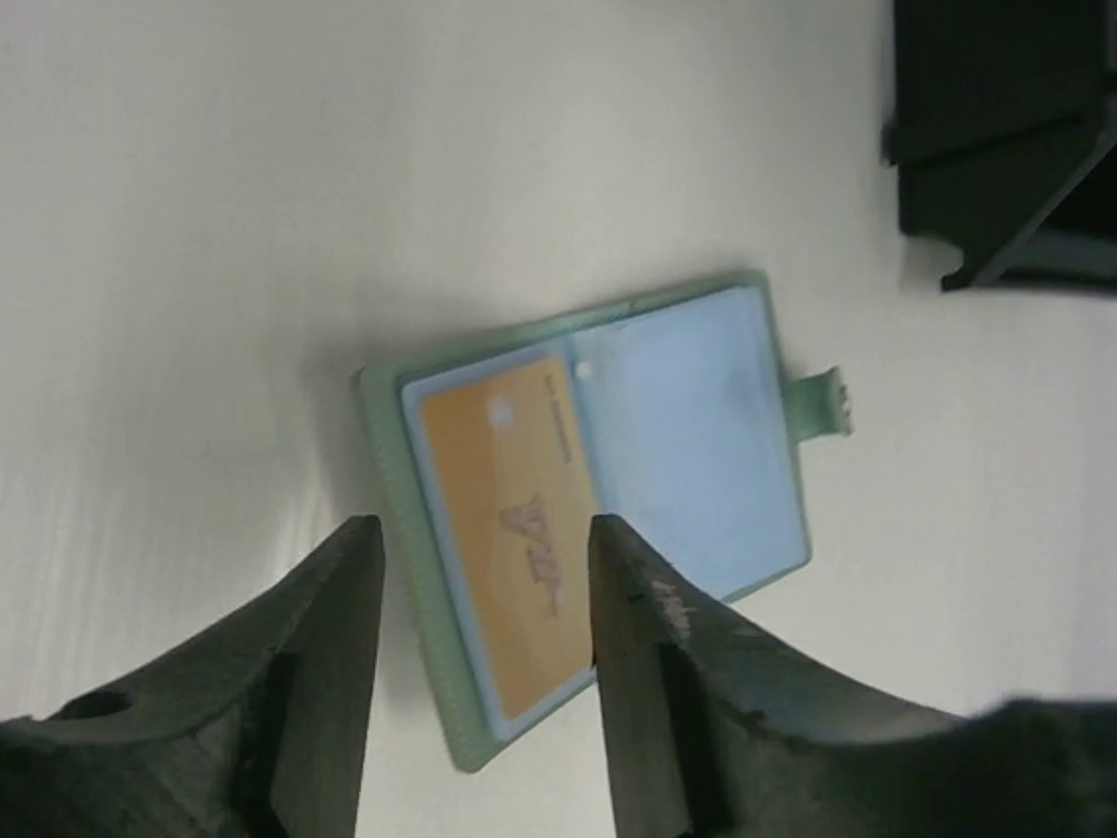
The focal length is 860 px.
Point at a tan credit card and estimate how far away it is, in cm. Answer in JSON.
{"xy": [503, 435], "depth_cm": 23.0}
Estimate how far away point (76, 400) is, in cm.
19.4
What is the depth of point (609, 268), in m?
0.264
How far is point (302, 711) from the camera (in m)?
0.080
